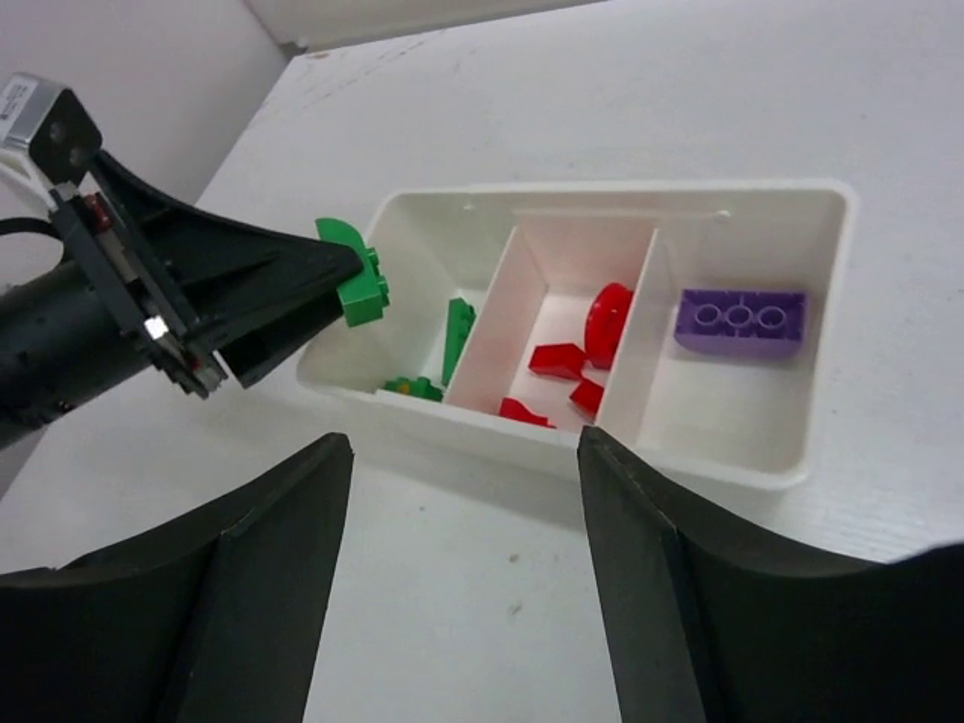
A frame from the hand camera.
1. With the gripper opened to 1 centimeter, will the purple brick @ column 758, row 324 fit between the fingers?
no
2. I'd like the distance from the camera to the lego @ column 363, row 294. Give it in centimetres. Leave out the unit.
28.0
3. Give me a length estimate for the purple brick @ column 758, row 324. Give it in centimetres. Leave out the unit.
6.3
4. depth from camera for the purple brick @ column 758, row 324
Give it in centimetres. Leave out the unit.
30.9
